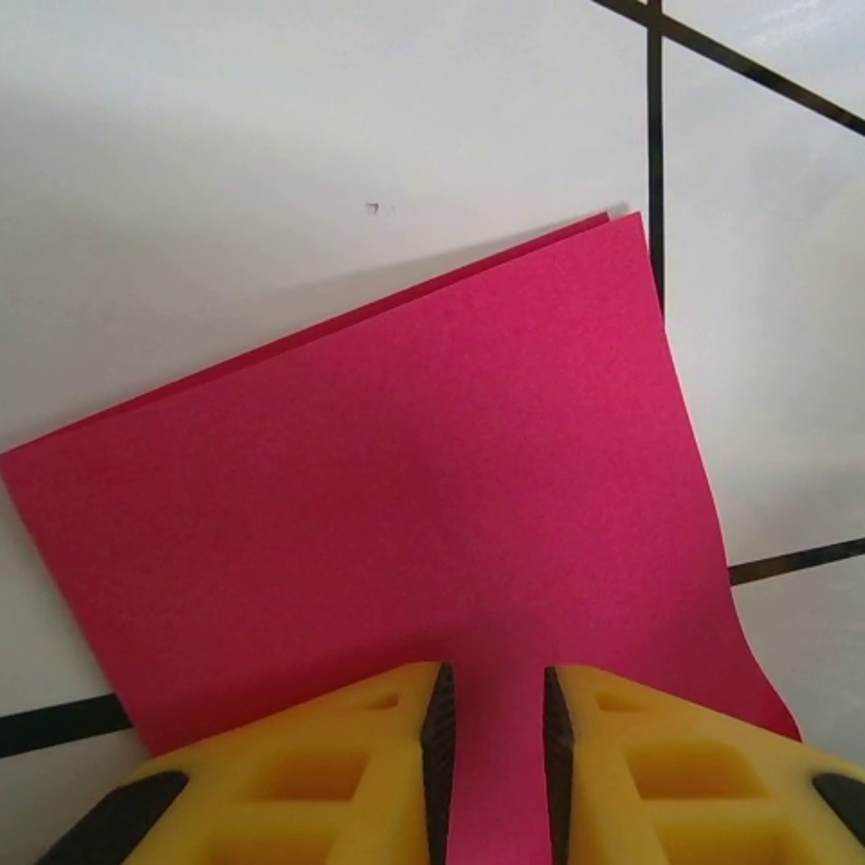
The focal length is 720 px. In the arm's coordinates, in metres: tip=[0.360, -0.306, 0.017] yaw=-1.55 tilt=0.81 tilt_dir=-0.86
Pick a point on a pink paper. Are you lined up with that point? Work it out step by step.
Pink paper: pixel (458, 478)
Where the gripper would land, going straight down: (466, 682)
Offset right in the image ≈ -0.001 m
Offset up in the image ≈ 0.028 m
Image right, in the arm's axes = (cos(yaw), sin(yaw)) = (cos(-1.55), sin(-1.55)) = (0.021, -1.000)
Image up, in the arm's axes = (-sin(yaw), cos(yaw)) = (1.000, 0.021)
Move = offset right · image right + offset up · image up = -0.001 · (0.021, -1.000) + 0.028 · (1.000, 0.021) = (0.028, 0.002) m
Goal = tip + move = (0.360, -0.306) + (0.028, 0.002) = (0.388, -0.304) m
Length of the move = √(0.028² + 0.002²) = 0.028 m
Lined up (within 0.02 m)? 0.028 ≥ 0.02, so no
